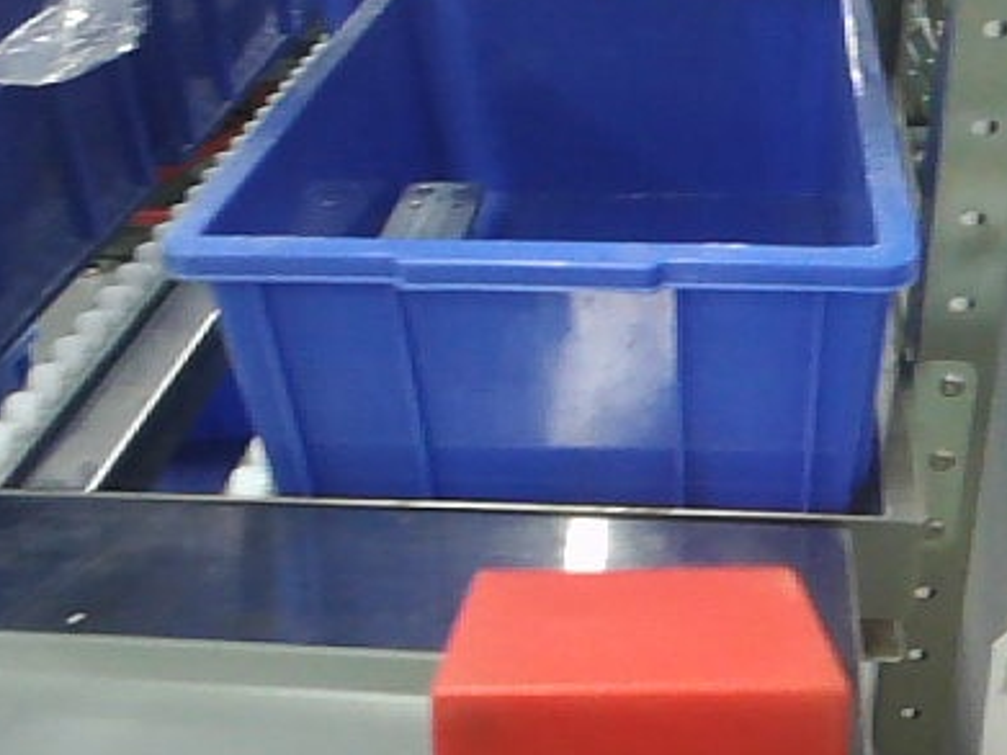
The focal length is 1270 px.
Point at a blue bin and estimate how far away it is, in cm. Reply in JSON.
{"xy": [650, 323], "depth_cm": 60.4}
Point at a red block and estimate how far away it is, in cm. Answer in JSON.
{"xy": [645, 727], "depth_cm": 10.2}
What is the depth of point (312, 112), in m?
0.75
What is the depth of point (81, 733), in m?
0.49
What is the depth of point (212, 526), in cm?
63.7
